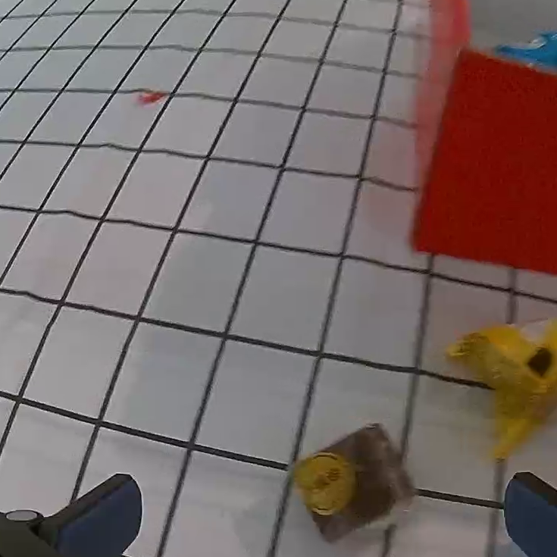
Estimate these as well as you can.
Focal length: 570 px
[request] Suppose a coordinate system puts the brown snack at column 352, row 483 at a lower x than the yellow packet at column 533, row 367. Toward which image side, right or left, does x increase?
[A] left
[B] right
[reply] B
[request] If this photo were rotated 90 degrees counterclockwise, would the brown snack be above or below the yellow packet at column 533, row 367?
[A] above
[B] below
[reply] B
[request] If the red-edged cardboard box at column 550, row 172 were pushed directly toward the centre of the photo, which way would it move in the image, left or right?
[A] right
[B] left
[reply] B
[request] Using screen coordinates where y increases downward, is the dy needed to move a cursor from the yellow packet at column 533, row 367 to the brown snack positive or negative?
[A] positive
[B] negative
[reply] A
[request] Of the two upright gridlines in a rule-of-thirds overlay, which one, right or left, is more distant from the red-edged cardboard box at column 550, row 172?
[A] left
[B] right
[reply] A
